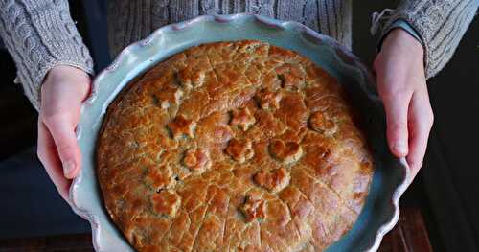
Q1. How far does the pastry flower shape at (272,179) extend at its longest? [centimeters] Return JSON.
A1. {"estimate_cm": 4.0}

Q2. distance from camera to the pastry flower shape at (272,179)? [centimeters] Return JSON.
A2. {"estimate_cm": 78.0}

